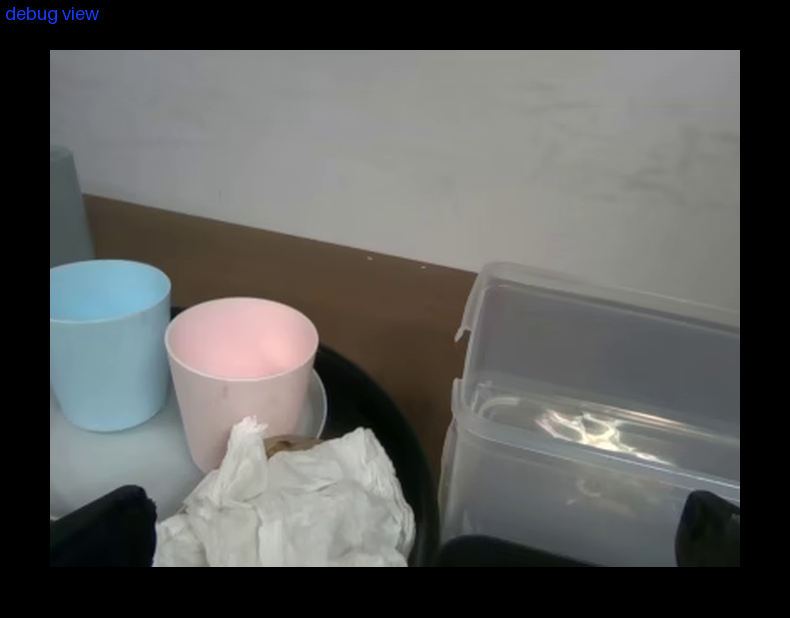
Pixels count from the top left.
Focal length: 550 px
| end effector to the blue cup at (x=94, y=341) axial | 7.4 in |
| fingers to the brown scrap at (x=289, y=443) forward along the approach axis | 6.0 in |
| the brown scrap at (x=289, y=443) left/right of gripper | Left |
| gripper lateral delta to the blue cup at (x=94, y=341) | Left: 6.8 in |
